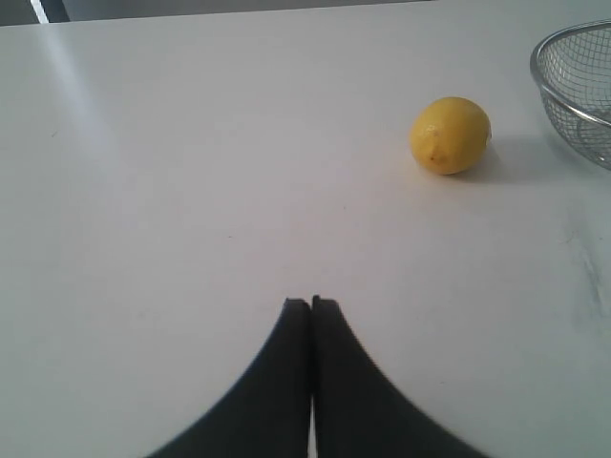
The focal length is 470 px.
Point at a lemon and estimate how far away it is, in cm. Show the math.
Position in the image: (450, 135)
Opposite edges: (410, 136), (490, 136)
Apparent size = 490 − 410 = 80 px
Real size ≈ 5.7 cm
Depth = focal length × real size ÷ apparent size = 470 × 5.7 ÷ 80 = 33.5 cm
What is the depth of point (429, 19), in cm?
61.9
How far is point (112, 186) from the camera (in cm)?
37.3
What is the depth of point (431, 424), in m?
0.068
